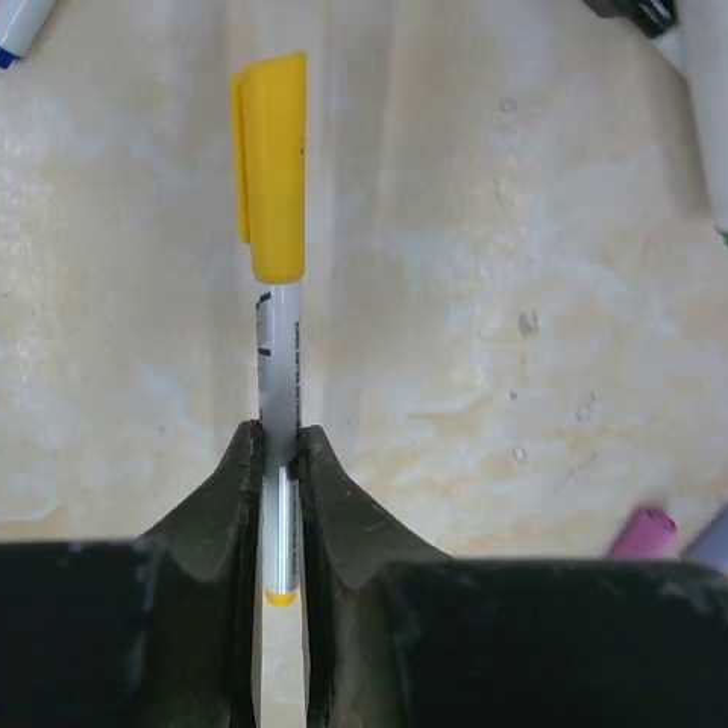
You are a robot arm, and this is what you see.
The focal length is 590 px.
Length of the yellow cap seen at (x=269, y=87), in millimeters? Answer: 40
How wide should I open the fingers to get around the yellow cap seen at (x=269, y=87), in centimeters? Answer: 1.3
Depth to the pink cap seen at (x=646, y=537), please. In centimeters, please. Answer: 20.5
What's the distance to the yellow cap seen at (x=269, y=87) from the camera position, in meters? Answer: 0.100
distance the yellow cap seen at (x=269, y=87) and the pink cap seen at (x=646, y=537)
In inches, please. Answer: 7.8
